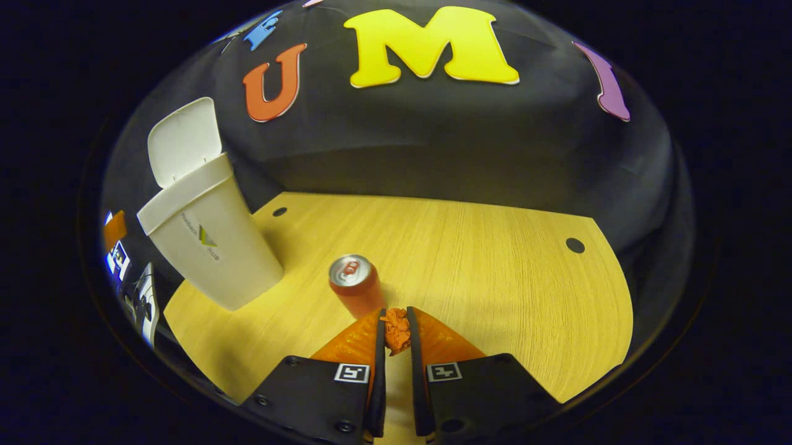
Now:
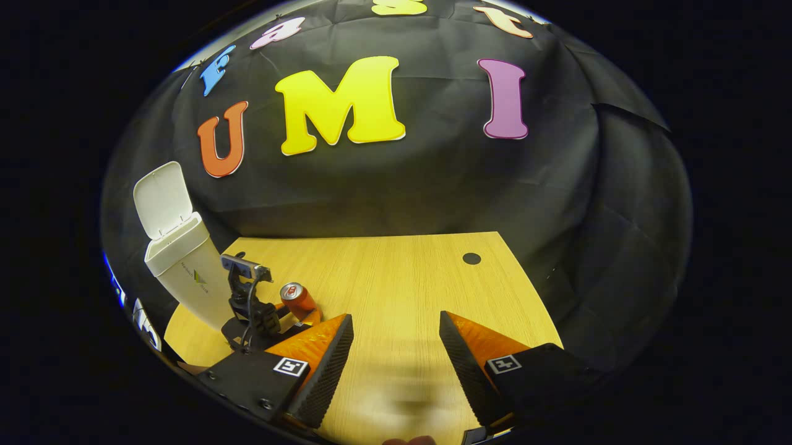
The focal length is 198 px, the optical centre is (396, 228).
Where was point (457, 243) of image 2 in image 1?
[557, 224]
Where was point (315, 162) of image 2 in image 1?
[396, 99]
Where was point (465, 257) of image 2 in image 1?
[568, 242]
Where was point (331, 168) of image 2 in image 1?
[418, 107]
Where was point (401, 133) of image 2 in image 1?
[514, 78]
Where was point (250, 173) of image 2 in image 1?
[304, 113]
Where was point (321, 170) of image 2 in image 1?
[403, 108]
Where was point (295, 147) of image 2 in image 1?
[370, 78]
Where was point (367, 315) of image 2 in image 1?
[454, 310]
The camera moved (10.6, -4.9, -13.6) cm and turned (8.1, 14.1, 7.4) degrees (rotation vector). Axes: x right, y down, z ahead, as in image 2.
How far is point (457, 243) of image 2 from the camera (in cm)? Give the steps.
Match in image 1: (557, 224)
Lens distortion: too large to triangulate
Depth by eye ≈ 61.0 cm
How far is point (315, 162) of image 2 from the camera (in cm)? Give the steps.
Match in image 1: (396, 99)
Lens distortion: too large to triangulate
Depth by eye ≈ 49.3 cm
